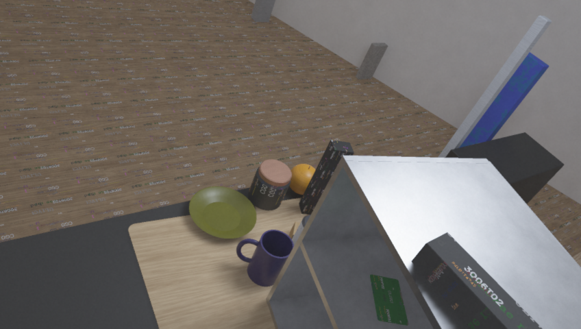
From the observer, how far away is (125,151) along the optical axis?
2371 mm

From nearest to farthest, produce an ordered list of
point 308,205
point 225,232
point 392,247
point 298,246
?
point 392,247 → point 298,246 → point 225,232 → point 308,205

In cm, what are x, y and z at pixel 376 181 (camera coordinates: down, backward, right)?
(2.4, -66.0, 12.2)

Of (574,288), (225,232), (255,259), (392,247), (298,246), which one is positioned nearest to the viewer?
(392,247)

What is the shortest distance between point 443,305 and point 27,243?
2.374 ft

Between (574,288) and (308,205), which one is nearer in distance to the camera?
(574,288)

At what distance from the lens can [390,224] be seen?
601 millimetres

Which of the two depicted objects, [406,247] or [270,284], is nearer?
[406,247]

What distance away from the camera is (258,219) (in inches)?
42.09

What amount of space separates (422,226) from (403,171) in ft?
0.357

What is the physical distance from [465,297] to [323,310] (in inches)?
18.14

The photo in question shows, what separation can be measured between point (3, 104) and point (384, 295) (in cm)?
229.8

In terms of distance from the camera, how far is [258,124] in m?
2.922

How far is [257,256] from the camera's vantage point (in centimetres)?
90.6

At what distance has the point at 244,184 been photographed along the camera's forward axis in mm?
2482

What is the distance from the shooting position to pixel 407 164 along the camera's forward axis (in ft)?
2.360

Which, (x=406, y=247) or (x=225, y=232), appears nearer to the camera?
(x=406, y=247)

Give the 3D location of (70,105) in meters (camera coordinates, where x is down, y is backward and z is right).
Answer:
(-0.318, -2.488, -1.178)

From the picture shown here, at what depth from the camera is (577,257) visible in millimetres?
1921

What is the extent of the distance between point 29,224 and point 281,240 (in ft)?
4.643

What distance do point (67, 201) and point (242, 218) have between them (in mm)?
1313

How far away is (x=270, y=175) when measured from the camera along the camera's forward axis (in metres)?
1.045

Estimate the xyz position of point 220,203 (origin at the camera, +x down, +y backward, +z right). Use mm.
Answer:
(89, -1062, -159)
